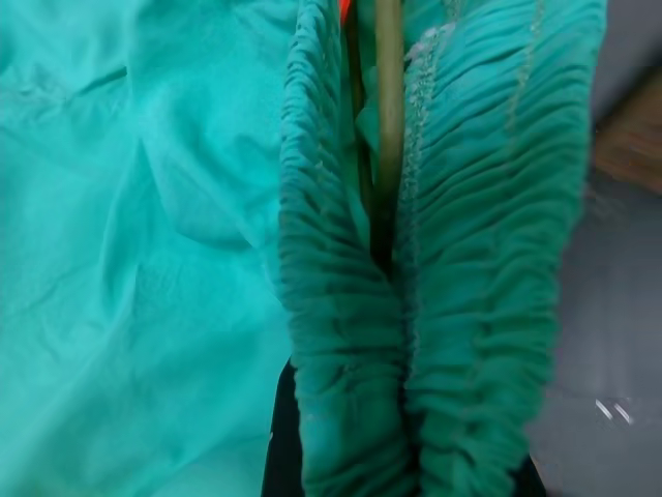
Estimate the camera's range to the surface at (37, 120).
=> 16.9 centimeters
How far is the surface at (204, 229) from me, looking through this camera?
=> 13.3 centimeters
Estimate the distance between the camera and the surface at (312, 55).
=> 7.6 centimeters
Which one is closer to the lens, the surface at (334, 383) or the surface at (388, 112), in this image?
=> The surface at (334, 383)
